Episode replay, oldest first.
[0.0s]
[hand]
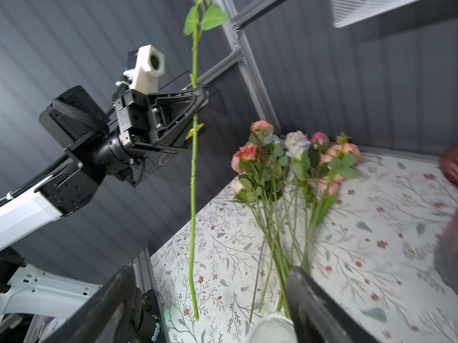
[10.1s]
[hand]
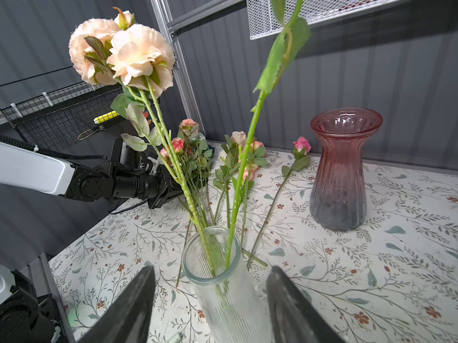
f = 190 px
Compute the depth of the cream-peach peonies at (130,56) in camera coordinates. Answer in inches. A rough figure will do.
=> Approximately 8 in.
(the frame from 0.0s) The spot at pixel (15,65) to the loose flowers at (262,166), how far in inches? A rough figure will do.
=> 29 in or so.
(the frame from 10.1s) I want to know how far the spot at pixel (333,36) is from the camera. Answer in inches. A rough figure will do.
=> Estimated at 20 in.
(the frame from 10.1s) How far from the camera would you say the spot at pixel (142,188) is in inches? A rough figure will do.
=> Maybe 17 in.
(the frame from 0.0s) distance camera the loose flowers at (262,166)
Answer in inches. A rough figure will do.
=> About 27 in from the camera.
